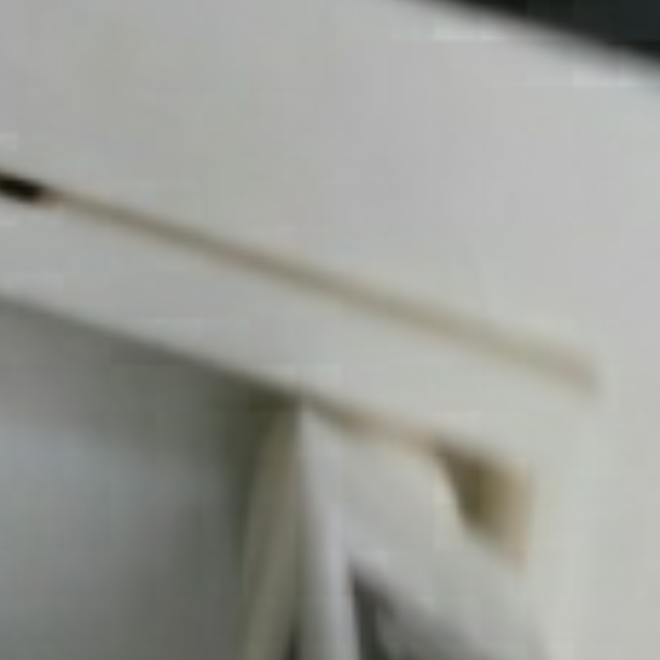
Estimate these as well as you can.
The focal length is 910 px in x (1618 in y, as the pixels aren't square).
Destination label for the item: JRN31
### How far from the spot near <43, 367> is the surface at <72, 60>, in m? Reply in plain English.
They're about 0.038 m apart.

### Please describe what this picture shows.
The picture is an indistinct close view of a pale, whitish structure with a thin slanting groove across it, a shadowed grey area at the lower left, and narrow upright pale pieces beneath its lower edge.

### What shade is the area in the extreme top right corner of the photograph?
Very dark, nearly black

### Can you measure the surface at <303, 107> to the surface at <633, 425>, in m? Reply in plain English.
Estimated: 0.047 m.

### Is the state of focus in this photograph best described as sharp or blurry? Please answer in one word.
Blurry

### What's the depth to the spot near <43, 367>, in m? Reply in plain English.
Looks like 0.136 m.

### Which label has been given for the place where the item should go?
JRN31

